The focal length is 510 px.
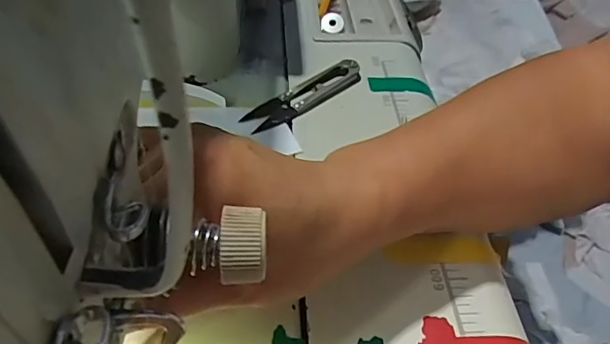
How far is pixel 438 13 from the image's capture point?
41.58 inches

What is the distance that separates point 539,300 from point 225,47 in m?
0.992

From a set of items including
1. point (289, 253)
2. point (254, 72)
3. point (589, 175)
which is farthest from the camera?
point (254, 72)

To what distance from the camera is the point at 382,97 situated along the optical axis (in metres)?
0.374

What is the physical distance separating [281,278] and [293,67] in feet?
0.777

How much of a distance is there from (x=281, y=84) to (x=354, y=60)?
0.203 ft

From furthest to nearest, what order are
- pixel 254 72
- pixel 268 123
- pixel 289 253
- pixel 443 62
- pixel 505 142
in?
1. pixel 443 62
2. pixel 254 72
3. pixel 268 123
4. pixel 505 142
5. pixel 289 253

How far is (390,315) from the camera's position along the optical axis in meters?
0.252

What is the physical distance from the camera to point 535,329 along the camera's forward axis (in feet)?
3.441

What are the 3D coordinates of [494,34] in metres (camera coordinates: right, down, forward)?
(0.417, -0.302, 1.114)

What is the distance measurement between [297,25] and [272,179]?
0.284 metres

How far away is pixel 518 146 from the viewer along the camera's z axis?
240mm

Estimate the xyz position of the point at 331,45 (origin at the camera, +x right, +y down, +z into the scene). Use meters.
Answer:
(0.022, -0.106, 0.425)

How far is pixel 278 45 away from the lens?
411 millimetres

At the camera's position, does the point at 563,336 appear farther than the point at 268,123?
Yes

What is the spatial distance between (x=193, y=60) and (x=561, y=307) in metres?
1.043

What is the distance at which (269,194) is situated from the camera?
17.6 centimetres

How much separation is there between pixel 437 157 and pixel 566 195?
3.52 inches

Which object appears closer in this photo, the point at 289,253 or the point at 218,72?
the point at 289,253

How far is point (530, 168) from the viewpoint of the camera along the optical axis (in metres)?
0.247

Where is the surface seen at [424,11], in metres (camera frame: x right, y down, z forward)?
(0.247, -0.329, 1.042)

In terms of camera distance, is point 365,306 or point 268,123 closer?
point 365,306

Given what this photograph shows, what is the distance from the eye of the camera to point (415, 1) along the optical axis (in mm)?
1028
